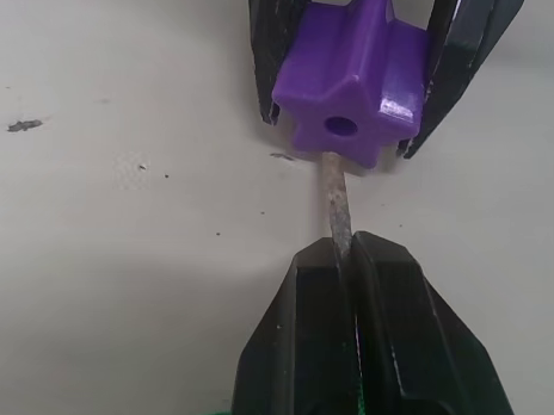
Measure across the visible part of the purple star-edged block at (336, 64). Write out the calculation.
Actual span ≈ 3.0 cm
Edges: (289, 51), (425, 88)
Span in the image = √((425 - 289)² + (88 - 51)²) = 141 px
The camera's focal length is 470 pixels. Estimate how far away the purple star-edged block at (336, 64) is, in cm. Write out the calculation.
Distance from the camera = focal length · actual span / span in the image = 470 · 3.0 / 141 = 10.0 cm
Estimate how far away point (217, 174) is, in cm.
11.3
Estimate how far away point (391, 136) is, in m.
0.102
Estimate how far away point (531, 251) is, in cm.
12.0
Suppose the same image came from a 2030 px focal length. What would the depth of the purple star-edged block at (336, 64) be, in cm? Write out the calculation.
Distance from the camera = focal length · actual span / span in the image = 2030 · 3.0 / 141 = 43.2 cm
